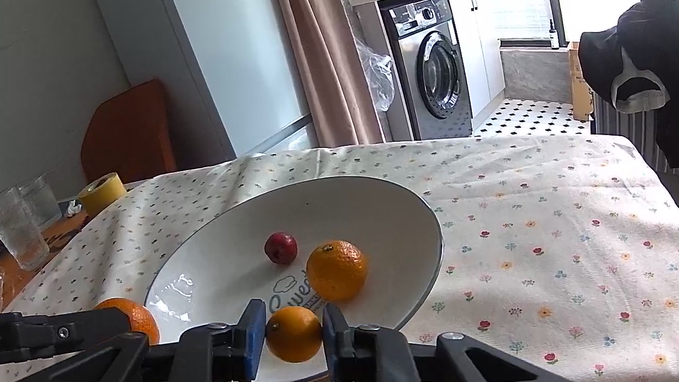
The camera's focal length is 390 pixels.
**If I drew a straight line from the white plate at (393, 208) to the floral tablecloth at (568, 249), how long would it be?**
roughly 13.1 cm

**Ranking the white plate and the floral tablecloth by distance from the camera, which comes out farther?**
the white plate

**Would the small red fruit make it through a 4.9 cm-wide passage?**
yes

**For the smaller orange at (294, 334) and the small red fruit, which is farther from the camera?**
the small red fruit

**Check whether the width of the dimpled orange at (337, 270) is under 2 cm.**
no

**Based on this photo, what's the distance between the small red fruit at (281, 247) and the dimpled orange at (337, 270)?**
roughly 6.7 cm

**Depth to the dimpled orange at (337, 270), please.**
roughly 23.4 cm

